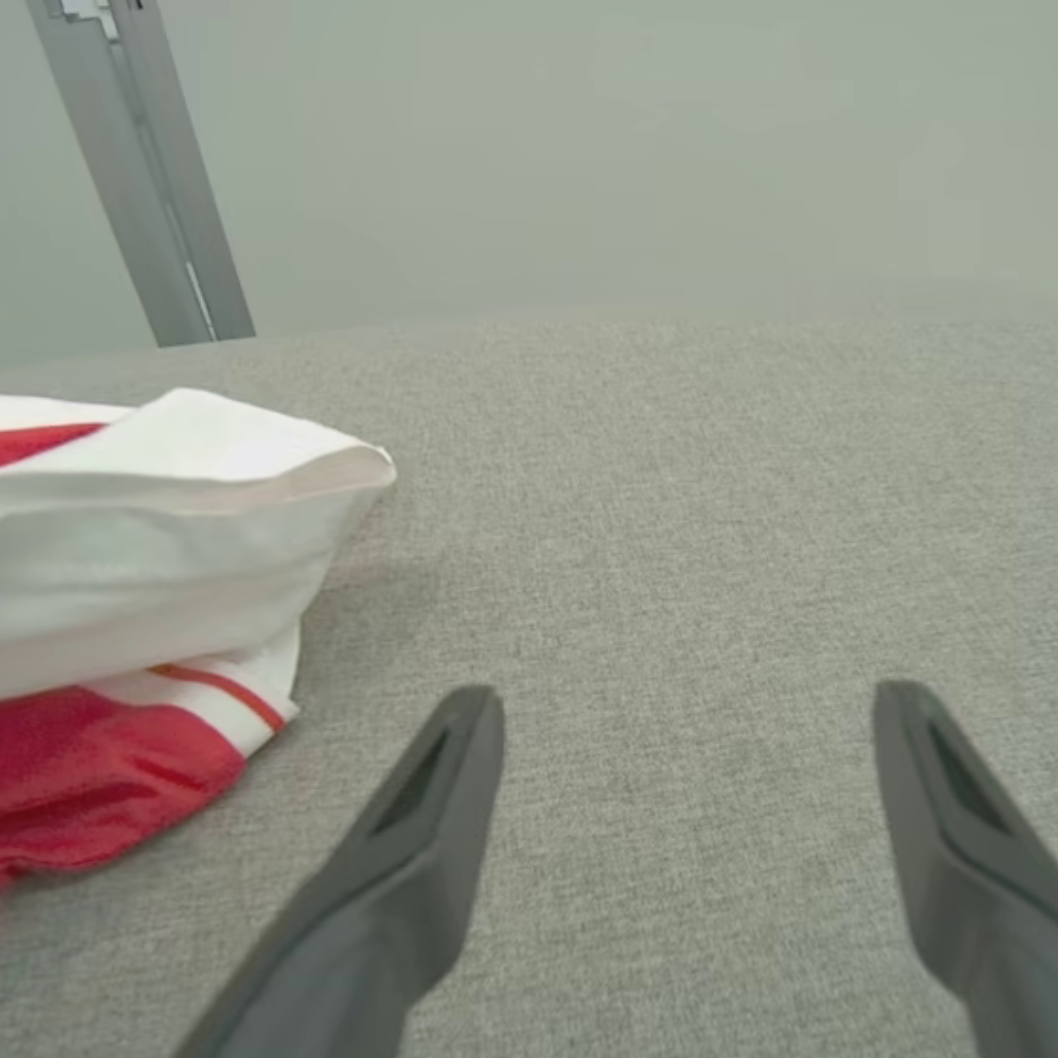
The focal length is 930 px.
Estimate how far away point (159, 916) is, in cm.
18.1
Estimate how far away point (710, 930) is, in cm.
17.9
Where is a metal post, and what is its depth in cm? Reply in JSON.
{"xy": [137, 150], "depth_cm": 61.7}
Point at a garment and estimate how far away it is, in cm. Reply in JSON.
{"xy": [69, 506], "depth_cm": 17.1}
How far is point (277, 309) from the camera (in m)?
0.707
